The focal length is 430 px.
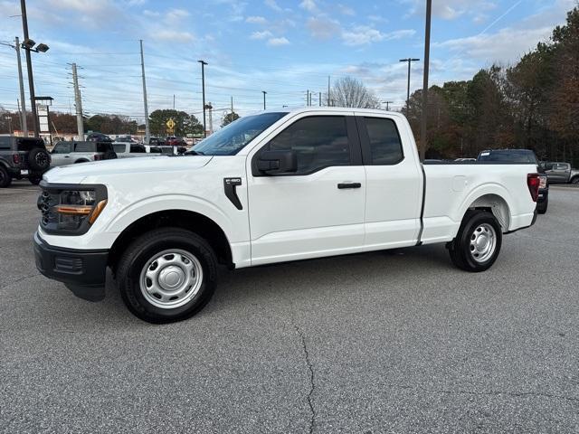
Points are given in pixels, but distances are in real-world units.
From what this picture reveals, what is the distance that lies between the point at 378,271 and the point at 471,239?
4.03 feet

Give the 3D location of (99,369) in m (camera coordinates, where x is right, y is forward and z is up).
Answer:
(-1.35, 3.06, -1.09)

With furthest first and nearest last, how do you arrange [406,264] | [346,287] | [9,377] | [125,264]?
[406,264] > [346,287] > [125,264] > [9,377]

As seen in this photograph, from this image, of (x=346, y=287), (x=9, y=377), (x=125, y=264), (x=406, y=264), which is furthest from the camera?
(x=406, y=264)

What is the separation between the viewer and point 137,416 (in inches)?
99.8

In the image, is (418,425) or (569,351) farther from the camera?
(569,351)

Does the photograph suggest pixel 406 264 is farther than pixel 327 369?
Yes

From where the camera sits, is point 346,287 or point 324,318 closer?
point 324,318

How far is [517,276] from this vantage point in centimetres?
540

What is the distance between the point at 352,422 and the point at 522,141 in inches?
1762

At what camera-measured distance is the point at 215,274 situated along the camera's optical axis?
391cm

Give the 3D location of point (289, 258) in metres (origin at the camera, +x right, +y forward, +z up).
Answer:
(0.00, 4.20, -0.40)

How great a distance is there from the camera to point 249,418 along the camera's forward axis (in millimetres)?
2520

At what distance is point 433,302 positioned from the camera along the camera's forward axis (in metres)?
4.42

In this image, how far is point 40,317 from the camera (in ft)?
13.0

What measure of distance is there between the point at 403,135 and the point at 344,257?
6.57 ft

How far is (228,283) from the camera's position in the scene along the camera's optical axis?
5.01 meters

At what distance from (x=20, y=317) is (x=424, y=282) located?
424 cm

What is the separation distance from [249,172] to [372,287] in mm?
2033

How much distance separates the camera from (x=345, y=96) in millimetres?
45844

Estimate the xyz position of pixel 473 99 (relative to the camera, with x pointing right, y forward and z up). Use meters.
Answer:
(21.25, 49.62, 13.63)

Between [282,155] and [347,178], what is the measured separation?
0.94 m

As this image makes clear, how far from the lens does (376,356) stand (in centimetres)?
325
